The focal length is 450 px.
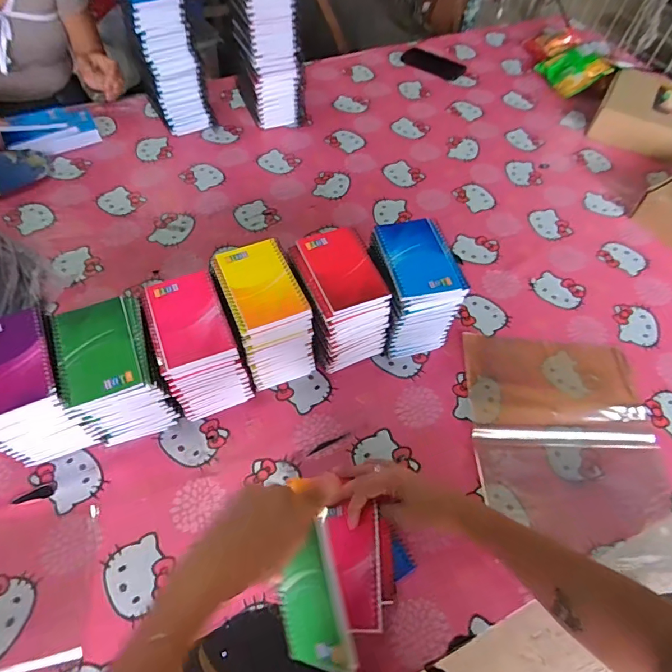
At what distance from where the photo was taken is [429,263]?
23.33 inches

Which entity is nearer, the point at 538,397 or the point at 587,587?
the point at 587,587

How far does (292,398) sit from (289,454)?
83 millimetres

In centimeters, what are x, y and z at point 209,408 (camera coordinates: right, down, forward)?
(-17.2, 9.9, 60.6)

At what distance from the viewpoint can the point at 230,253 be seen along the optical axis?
58.5cm

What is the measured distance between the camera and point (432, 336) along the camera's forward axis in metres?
0.66

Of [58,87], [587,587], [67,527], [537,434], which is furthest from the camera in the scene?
[58,87]

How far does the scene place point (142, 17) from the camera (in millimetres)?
807

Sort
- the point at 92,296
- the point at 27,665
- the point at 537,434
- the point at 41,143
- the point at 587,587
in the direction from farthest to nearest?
the point at 41,143 → the point at 92,296 → the point at 537,434 → the point at 27,665 → the point at 587,587

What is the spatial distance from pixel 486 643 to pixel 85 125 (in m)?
1.70

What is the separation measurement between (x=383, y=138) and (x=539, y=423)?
2.319 feet

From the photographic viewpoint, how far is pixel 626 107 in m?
0.99

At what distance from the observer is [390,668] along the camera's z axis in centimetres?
47.4

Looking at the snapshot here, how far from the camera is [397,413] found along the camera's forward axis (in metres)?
0.63

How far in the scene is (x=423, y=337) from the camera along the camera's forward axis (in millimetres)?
655

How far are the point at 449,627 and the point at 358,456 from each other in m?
0.21

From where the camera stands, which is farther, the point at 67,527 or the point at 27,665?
the point at 67,527

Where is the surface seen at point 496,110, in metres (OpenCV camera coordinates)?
(0.395, -0.557, 1.099)

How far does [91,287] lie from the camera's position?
2.415ft

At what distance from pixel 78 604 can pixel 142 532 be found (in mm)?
91

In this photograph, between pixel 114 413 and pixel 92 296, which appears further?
pixel 92 296

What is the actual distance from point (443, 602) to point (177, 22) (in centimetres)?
103.4

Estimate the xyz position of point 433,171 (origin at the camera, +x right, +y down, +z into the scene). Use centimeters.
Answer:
(20.8, -34.9, 94.6)
